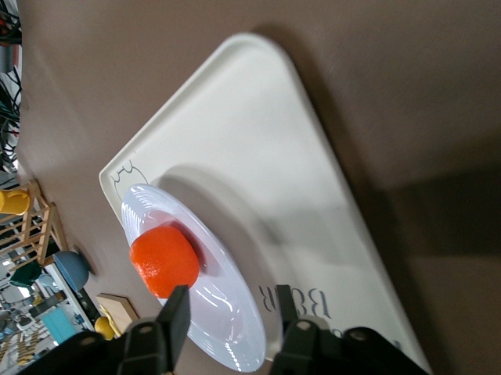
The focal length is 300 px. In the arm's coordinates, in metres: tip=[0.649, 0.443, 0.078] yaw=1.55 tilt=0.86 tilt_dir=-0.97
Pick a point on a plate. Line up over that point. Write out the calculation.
Plate: at (210, 297)
Going straight down, the gripper lands at: (307, 233)
Gap right in the picture ≈ -0.090 m
Gap up in the picture ≈ -0.126 m
Picture right, in the arm's axes = (cos(yaw), sin(yaw)) = (cos(1.55), sin(1.55)) = (0.021, 1.000)
Picture up, in the arm's axes = (-sin(yaw), cos(yaw)) = (-1.000, 0.021)
Move = gap right × picture right + gap up × picture up = -0.090 × (0.021, 1.000) + (-0.126) × (-1.000, 0.021) = (0.124, -0.093) m
New position = tip + move = (0.649, 0.443) + (0.124, -0.093) = (0.773, 0.350) m
Distance to move = √(0.124² + (-0.093)²) = 0.155 m
Lined up already (within 0.02 m)? 0.155 ≥ 0.02, so no
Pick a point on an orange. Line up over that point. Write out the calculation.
Orange: at (162, 260)
Going straight down, the gripper lands at: (307, 233)
Gap right in the picture ≈ -0.111 m
Gap up in the picture ≈ -0.060 m
Picture right, in the arm's axes = (cos(yaw), sin(yaw)) = (cos(1.55), sin(1.55)) = (0.021, 1.000)
Picture up, in the arm's axes = (-sin(yaw), cos(yaw)) = (-1.000, 0.021)
Move = gap right × picture right + gap up × picture up = -0.111 × (0.021, 1.000) + (-0.060) × (-1.000, 0.021) = (0.058, -0.112) m
New position = tip + move = (0.649, 0.443) + (0.058, -0.112) = (0.707, 0.331) m
Distance to move = √(0.058² + (-0.112)²) = 0.126 m
Lined up already (within 0.02 m)? 0.126 ≥ 0.02, so no
